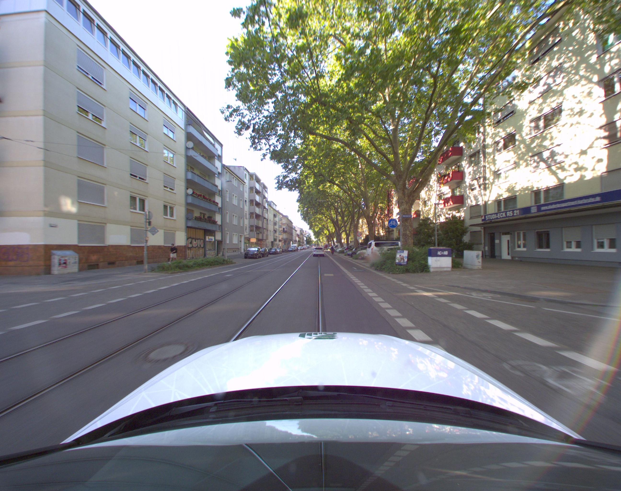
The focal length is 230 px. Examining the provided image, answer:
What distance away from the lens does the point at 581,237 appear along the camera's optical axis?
14.9 m

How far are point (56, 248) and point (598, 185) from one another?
3228cm

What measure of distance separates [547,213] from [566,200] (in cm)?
122

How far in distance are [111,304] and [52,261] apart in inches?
441

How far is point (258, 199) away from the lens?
2106 inches

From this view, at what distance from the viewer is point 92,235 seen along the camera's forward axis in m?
15.6

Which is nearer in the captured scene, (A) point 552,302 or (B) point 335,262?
(A) point 552,302

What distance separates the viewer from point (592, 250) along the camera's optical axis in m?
14.3

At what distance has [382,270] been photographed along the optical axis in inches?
573

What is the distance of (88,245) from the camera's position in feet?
50.3

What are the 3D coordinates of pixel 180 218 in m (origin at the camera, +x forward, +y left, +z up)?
(25.34, 14.71, 2.81)

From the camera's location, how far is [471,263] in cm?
1377

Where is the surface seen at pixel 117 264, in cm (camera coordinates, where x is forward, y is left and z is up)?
(1746, 1479, -151)

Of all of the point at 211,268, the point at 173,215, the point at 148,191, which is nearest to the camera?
the point at 211,268

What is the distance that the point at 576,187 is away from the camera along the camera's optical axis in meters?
15.3

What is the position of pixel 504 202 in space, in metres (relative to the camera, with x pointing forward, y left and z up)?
(21.36, -17.47, 3.74)

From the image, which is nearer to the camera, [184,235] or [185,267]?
[185,267]

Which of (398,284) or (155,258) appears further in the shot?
(155,258)

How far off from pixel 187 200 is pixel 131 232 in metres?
8.60

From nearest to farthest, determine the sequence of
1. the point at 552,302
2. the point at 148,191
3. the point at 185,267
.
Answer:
the point at 552,302 < the point at 185,267 < the point at 148,191

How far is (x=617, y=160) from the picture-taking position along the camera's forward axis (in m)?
13.2

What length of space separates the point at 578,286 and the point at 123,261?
2589cm

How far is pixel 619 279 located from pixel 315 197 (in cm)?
3332
